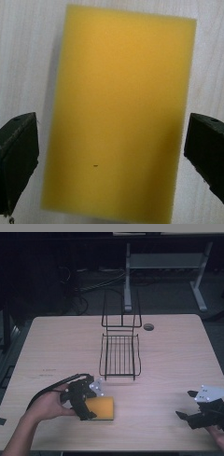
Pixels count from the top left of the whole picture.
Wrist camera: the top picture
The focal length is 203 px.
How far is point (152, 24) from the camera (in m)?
0.11
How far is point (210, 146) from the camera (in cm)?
8.1
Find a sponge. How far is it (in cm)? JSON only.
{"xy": [120, 116], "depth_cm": 10.7}
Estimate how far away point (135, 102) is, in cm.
10.7
